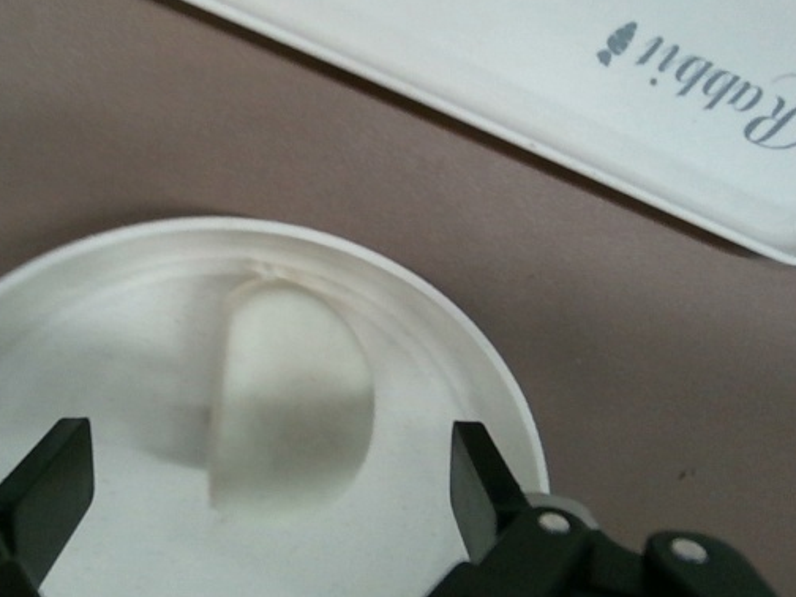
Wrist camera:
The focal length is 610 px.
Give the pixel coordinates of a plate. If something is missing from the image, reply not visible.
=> column 38, row 364
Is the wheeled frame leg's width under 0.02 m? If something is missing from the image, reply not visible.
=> not visible
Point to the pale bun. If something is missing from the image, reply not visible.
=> column 281, row 386
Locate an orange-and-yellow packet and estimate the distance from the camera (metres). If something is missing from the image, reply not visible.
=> not visible
